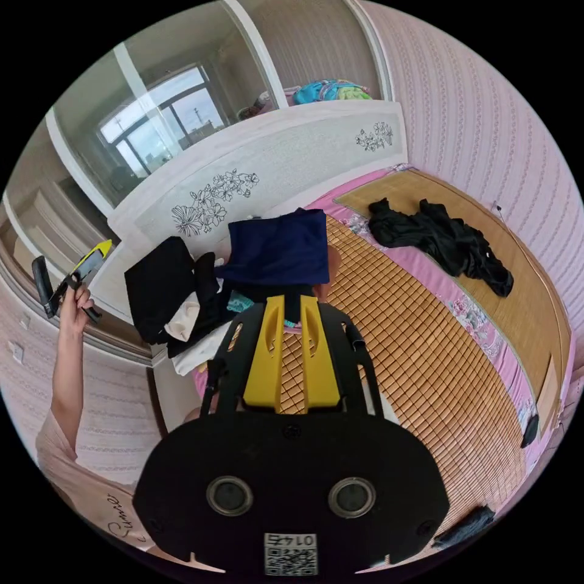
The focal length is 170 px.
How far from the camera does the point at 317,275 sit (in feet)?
1.471

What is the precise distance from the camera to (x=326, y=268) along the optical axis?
1.495ft
